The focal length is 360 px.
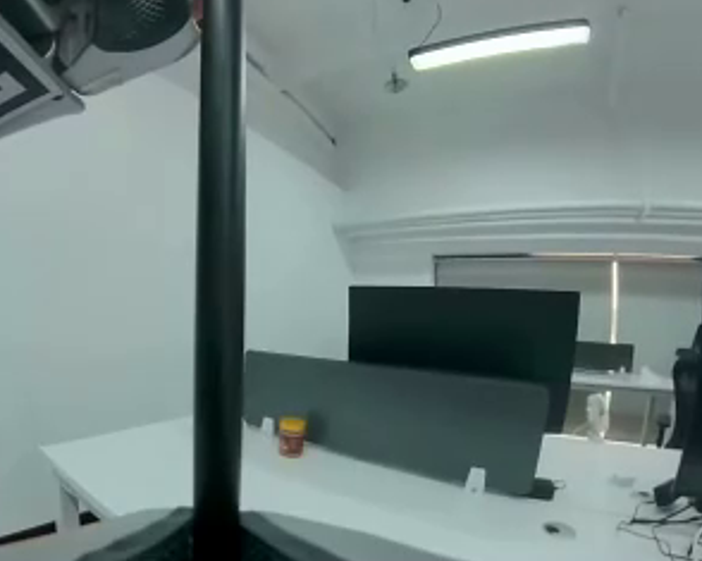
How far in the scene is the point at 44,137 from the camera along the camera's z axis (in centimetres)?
116.8

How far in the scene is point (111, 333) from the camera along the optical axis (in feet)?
4.596

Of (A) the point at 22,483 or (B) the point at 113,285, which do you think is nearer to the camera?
(A) the point at 22,483

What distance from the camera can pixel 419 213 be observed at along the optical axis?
3614 mm

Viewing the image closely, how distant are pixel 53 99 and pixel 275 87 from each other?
3.494m

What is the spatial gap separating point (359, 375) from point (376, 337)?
193 mm

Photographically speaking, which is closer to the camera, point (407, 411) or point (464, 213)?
point (407, 411)

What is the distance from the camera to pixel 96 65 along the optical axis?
0.122 meters

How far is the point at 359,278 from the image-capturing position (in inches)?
168.04

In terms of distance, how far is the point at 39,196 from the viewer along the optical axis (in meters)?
1.135

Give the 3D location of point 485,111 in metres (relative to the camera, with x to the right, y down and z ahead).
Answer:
(1.399, -1.659, 3.674)

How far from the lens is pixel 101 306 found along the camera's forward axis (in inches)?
53.85

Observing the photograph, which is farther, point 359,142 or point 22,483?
point 359,142

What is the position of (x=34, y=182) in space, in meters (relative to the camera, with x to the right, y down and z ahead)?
(-1.269, -0.480, 1.118)

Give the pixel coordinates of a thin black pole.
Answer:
(218, 213)

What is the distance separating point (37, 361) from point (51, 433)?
0.332 metres

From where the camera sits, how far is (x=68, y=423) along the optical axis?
1.137 meters

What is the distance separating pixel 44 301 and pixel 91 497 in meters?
1.065
